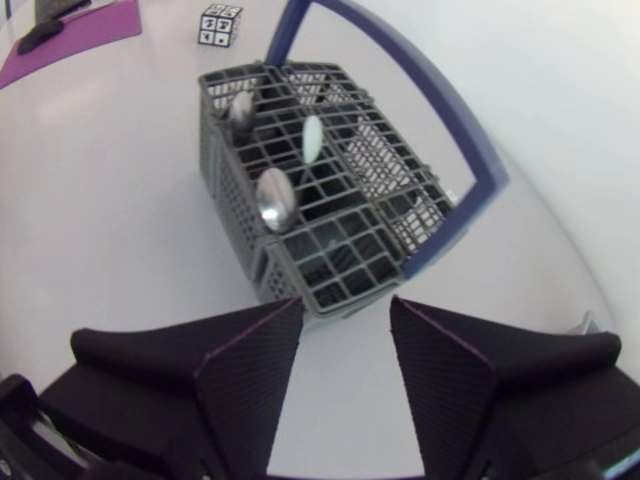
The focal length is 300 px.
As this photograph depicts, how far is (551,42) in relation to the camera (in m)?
0.356

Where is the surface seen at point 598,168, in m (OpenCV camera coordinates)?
(0.544, -0.135, 0.398)

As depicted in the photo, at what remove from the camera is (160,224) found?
0.897 feet

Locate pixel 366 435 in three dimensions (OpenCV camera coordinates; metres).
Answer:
(0.038, 0.181, 0.236)

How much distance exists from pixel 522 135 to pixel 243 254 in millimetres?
596

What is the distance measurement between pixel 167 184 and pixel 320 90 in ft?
0.612

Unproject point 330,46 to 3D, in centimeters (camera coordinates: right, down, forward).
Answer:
(1.2, -39.6, 53.0)

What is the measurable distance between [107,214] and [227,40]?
35.7 centimetres

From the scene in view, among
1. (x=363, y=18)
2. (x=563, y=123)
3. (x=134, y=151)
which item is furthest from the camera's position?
(x=563, y=123)

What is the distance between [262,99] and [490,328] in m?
0.221

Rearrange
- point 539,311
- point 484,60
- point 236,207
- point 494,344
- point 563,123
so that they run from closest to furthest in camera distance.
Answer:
point 494,344 < point 236,207 < point 539,311 < point 563,123 < point 484,60

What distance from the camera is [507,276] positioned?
380mm

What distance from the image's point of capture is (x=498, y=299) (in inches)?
13.97

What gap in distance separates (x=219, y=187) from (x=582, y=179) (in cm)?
64.8

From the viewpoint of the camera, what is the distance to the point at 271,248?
0.172 m

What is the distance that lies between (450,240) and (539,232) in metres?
0.455

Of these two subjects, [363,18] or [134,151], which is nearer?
[363,18]

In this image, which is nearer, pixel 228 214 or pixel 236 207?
pixel 236 207

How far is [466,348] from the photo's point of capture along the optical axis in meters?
0.062

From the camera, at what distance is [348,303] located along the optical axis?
0.167 metres

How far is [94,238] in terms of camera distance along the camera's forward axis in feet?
0.798

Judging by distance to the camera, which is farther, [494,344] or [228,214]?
[228,214]

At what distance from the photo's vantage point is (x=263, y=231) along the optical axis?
175 millimetres
